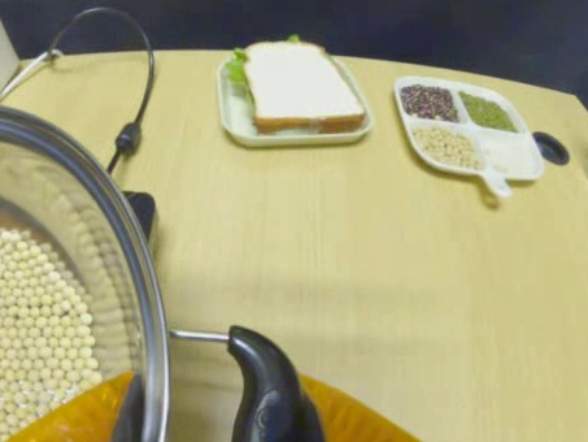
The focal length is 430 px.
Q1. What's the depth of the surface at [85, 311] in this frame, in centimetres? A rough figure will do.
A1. 18 centimetres.

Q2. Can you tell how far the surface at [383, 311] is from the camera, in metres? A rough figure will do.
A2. 0.30 metres.

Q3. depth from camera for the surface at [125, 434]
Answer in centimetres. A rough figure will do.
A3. 9 centimetres.

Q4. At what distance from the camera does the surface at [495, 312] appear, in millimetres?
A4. 303 millimetres.

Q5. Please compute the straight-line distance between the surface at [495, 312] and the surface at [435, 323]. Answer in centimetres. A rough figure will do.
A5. 6 centimetres.

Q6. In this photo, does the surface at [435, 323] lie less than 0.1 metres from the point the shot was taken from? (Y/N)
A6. N.

